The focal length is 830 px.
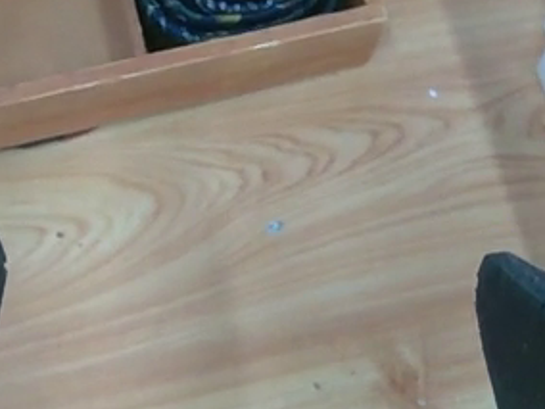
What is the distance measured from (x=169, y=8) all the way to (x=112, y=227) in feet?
0.309

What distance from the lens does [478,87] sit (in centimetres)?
33.4

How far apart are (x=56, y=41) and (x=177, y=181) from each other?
0.075m

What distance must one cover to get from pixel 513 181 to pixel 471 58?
0.053 metres

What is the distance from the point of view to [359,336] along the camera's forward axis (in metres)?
0.315

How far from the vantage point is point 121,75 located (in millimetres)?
285

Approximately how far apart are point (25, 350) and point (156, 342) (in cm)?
5.2

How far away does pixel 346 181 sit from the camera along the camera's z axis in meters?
0.329

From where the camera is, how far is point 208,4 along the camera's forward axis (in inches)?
11.24

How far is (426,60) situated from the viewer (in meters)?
0.338

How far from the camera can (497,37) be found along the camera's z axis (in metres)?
0.337

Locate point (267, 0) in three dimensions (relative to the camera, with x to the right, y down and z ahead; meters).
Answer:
(-0.002, -0.072, 0.289)

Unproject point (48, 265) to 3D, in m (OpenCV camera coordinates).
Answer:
(-0.090, 0.024, 0.331)

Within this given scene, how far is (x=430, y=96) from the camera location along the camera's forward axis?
0.334 meters

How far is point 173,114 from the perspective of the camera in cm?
34.1

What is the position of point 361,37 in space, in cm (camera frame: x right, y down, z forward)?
(3.3, -6.2, 30.6)
